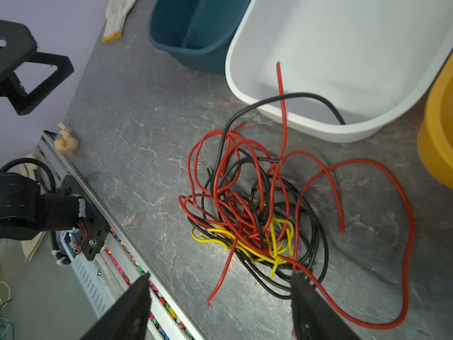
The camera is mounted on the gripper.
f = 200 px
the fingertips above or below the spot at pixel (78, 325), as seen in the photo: Above
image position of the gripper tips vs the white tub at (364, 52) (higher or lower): Lower
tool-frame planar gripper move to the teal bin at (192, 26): Left by 1.7 in, up by 5.5 in
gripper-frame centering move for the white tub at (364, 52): Right by 5.8 in, up by 3.8 in
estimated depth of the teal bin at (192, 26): 13.0 in
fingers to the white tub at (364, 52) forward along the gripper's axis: 6.6 in
